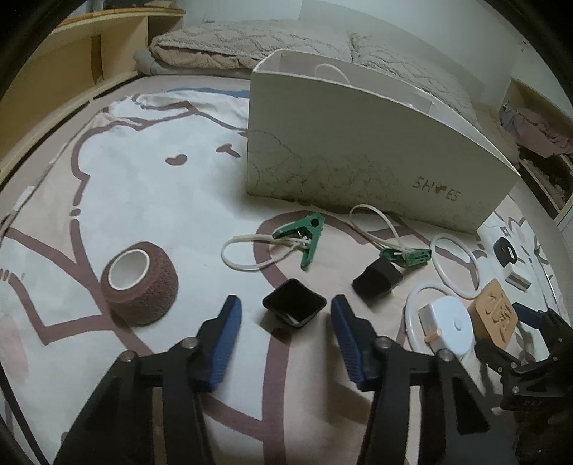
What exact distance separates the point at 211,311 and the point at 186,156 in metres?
0.182

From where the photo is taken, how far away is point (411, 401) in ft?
0.309

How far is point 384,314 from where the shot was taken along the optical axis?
13.4 cm

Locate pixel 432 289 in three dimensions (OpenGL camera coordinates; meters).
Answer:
(0.125, -0.037, -0.153)

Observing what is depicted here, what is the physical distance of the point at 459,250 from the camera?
19.1 cm

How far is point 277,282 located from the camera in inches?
5.48

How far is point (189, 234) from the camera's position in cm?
15.2

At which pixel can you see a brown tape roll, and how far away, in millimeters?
[139, 282], 94 millimeters

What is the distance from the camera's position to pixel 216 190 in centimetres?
18.8

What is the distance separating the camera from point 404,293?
5.78 inches

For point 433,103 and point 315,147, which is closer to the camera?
point 315,147

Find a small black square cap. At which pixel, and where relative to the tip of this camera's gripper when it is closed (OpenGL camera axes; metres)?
[294, 303], offset (0.005, 0.005, 0.023)

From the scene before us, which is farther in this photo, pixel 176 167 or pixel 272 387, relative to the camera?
pixel 176 167

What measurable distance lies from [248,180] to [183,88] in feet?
1.259

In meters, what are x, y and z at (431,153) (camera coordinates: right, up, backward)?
(0.121, 0.076, -0.140)

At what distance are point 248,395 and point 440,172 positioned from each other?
0.222 metres

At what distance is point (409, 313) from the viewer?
0.132 metres

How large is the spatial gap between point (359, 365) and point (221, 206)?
15.4cm

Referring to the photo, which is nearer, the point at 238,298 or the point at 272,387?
the point at 272,387
